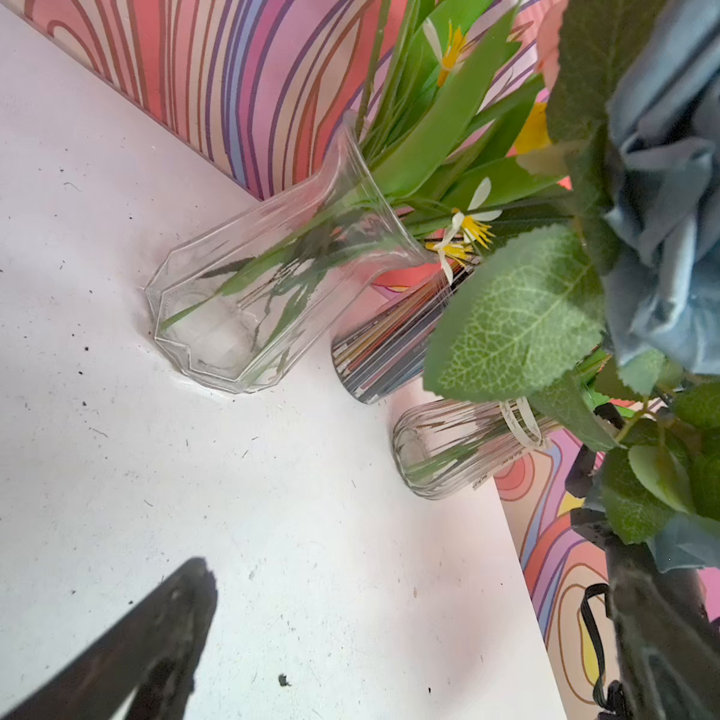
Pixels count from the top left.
How far to go forward till I'm level with the vase near (249, 291)? Report lengths in millimeters. Number only.

180

How far do the fingertips need to slide left or right to match up with the vase near (249, 291)? Report lengths in millimeters.

98 left

